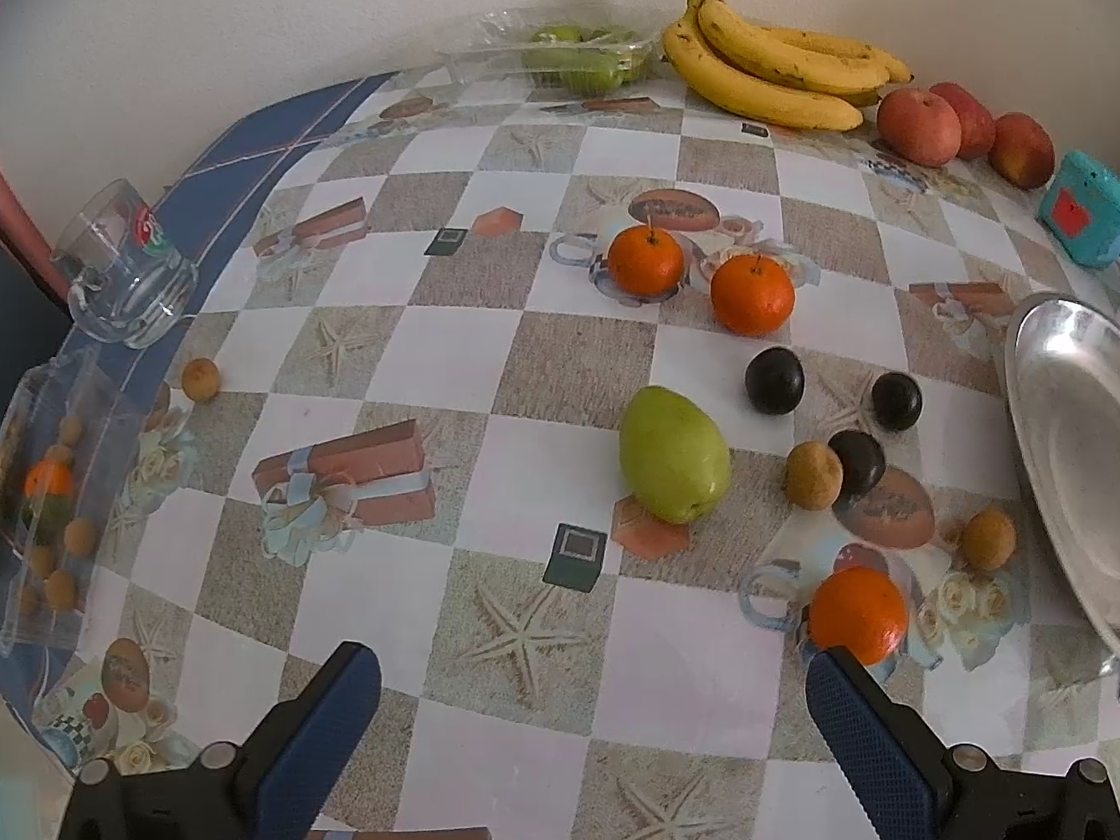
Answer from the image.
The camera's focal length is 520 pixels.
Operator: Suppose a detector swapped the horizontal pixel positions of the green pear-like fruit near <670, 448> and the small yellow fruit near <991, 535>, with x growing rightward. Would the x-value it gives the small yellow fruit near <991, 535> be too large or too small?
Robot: Too small
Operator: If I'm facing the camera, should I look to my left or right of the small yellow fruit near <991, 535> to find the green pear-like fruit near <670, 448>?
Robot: Right
